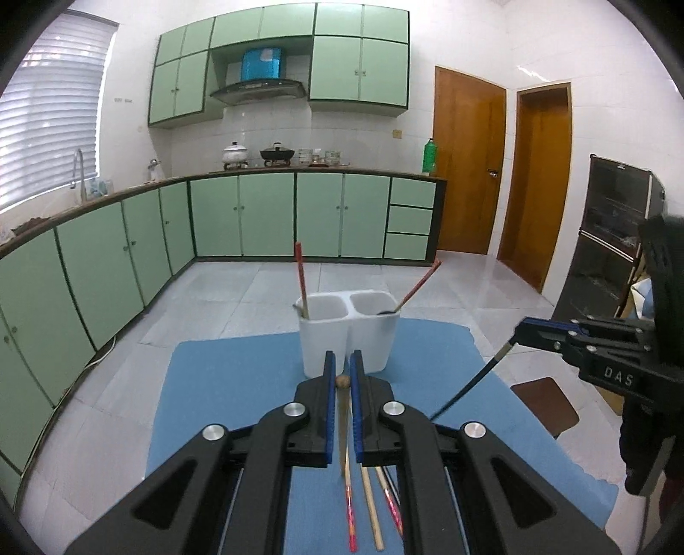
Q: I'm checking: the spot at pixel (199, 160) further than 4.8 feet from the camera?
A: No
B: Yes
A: B: Yes
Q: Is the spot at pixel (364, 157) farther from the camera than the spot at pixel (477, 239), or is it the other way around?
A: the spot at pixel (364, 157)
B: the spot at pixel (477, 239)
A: B: the spot at pixel (477, 239)
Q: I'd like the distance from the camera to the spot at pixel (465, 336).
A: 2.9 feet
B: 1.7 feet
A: B: 1.7 feet
